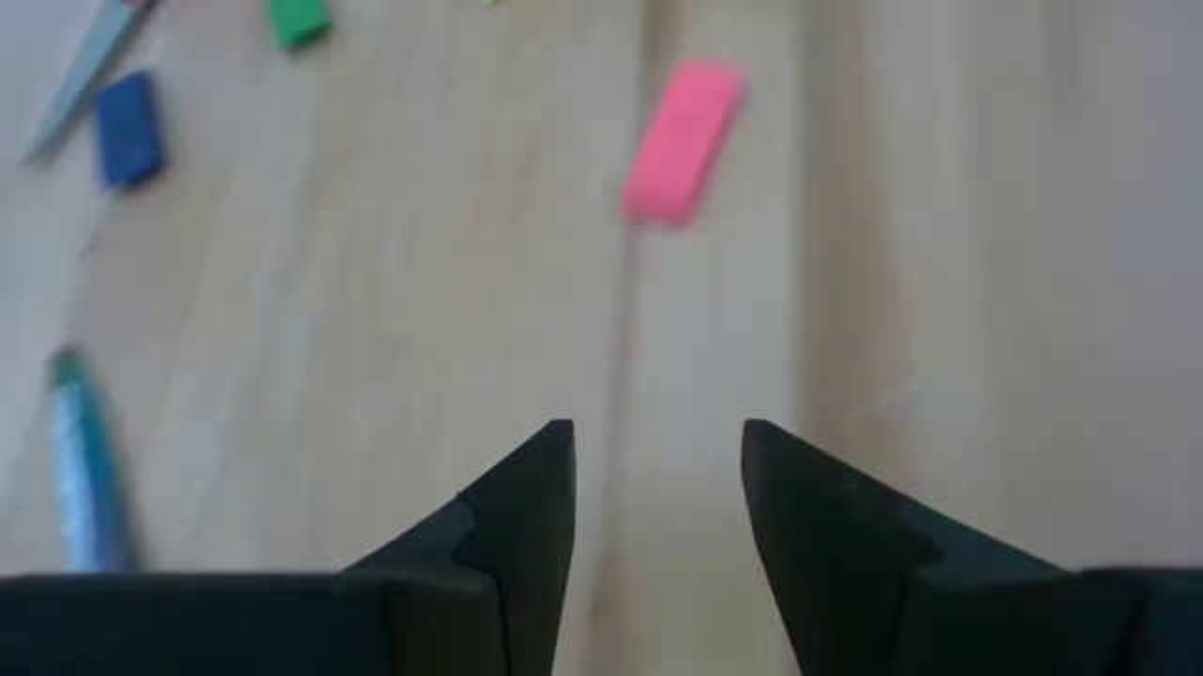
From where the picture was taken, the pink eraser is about 176 mm away.
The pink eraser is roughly 21 mm across.
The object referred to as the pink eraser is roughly 51 mm long.
